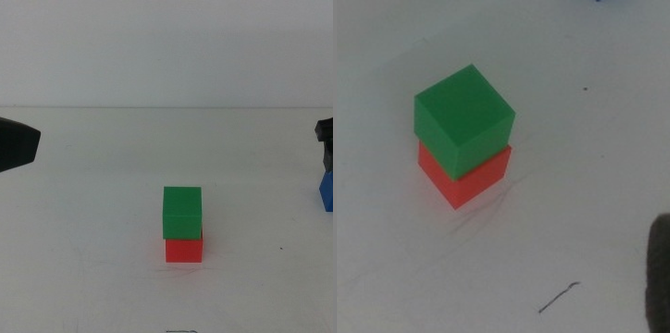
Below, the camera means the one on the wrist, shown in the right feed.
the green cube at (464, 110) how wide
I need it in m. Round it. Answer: 0.07 meters
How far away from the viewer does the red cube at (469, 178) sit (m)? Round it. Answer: 0.45 meters
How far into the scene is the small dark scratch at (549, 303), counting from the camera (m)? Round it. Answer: 0.45 meters
